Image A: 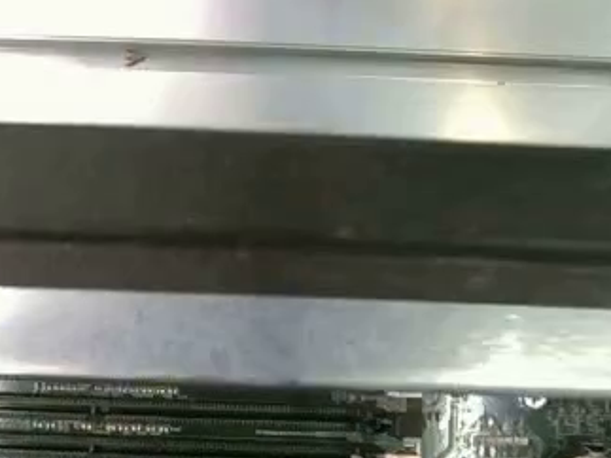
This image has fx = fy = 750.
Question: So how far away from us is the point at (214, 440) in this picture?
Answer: 19.5 cm

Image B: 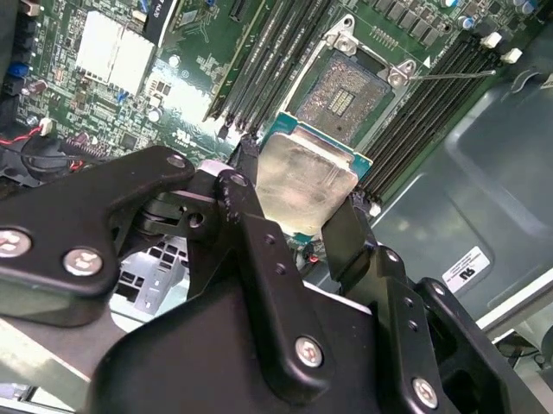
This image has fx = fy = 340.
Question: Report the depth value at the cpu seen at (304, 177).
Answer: 14.2 cm

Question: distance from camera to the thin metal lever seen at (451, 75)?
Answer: 24.6 cm

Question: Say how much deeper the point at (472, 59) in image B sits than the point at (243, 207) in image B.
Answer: 14.3 cm

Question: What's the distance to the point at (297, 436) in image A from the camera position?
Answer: 19.8 cm

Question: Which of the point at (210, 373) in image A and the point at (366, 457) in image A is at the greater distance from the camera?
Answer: the point at (366, 457) in image A

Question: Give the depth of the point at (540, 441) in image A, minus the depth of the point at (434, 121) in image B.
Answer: -5.8 cm

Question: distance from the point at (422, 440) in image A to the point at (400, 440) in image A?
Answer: 1.7 cm

